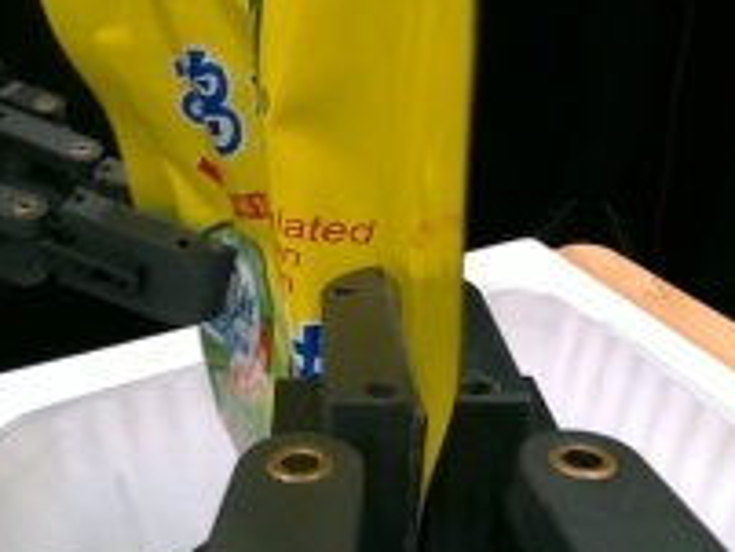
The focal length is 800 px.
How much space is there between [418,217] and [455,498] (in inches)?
1.24

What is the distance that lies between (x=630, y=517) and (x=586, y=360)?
0.910 ft

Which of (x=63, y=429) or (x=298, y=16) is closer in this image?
(x=298, y=16)

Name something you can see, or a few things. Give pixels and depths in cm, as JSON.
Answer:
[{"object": "tray", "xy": [107, 473], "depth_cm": 28.5}, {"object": "yellow pouch", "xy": [323, 42], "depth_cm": 9.2}]

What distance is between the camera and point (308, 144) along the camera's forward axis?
0.099 meters

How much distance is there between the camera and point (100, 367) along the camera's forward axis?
1.442 ft

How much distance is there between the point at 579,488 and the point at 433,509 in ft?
0.063

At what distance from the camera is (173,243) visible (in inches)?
6.90

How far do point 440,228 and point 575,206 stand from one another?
146.8cm

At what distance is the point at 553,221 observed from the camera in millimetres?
1532

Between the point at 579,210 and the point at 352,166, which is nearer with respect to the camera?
the point at 352,166

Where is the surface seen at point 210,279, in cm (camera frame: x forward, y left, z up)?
(17.8, 3.6, -0.1)

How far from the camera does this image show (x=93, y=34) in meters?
0.151

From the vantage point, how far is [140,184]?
0.181m

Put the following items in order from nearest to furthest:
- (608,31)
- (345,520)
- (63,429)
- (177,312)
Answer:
(345,520), (177,312), (63,429), (608,31)

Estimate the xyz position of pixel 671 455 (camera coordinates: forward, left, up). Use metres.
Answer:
(0.299, -0.112, -0.066)

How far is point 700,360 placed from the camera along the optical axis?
471 mm

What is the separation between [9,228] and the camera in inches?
6.67
